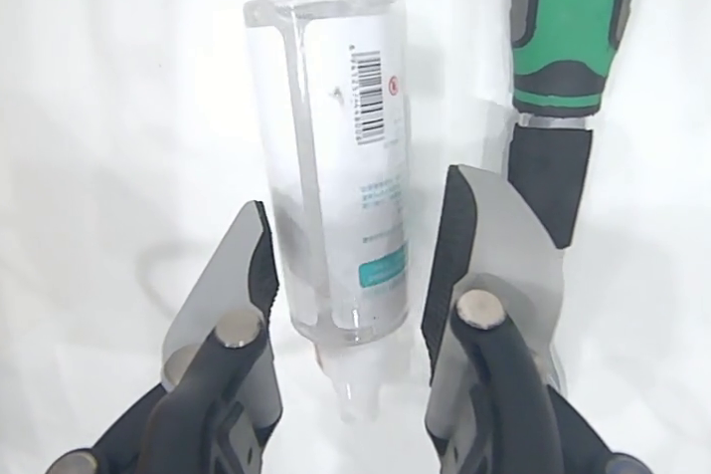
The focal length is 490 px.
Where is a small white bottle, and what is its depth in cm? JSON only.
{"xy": [326, 54], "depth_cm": 8.4}
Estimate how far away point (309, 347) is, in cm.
19.4
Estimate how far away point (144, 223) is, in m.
0.19
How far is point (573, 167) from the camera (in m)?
0.12
